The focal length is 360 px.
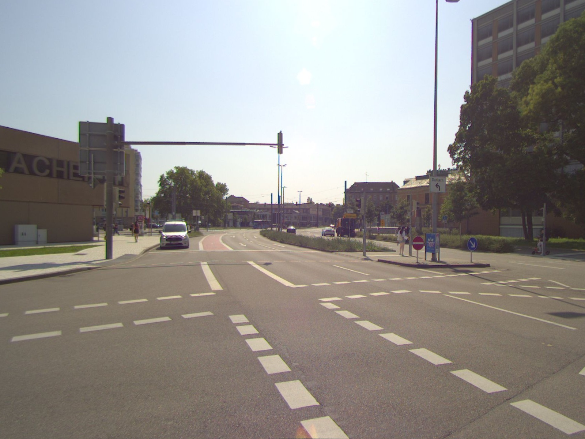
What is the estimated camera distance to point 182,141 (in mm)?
17729

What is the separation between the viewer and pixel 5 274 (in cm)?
1019

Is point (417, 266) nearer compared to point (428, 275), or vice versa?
point (428, 275)

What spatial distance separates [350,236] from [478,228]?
34987mm

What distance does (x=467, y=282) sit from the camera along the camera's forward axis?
9.92 meters

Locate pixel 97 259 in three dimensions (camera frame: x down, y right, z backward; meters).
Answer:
(1.58, -8.01, -15.28)

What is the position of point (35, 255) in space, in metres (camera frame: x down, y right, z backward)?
(1.49, -10.95, -16.00)

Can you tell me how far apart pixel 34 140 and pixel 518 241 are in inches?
1605

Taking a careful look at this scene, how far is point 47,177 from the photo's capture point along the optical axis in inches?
1075

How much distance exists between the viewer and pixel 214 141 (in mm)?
18159

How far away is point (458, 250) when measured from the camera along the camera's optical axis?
2451cm

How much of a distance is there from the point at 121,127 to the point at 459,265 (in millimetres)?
16329

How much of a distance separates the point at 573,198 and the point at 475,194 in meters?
10.2

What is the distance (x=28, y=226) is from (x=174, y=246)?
35.4ft

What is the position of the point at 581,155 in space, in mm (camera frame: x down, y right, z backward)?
(-4806, 22670, -27102)

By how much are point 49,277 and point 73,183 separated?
72.4ft

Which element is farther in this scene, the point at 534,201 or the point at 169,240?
the point at 534,201

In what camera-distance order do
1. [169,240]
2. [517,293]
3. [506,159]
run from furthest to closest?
[506,159] → [169,240] → [517,293]

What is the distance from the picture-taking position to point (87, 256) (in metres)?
16.0

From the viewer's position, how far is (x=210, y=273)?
10.5m

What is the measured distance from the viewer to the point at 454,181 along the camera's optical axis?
107 ft

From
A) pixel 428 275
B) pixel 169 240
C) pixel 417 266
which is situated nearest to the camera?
pixel 428 275

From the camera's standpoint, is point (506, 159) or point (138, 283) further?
point (506, 159)
